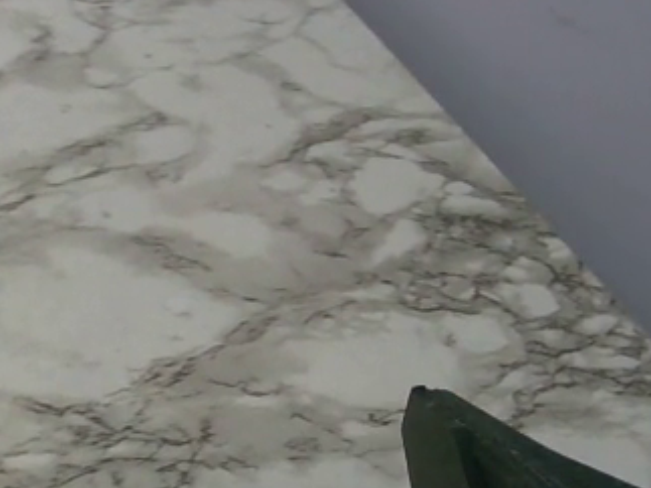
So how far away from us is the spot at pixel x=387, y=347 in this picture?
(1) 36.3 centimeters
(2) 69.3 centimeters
(1) 36.3 centimeters

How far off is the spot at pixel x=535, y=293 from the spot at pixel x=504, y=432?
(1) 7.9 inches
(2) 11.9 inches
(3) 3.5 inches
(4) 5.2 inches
(2) 11.9 inches

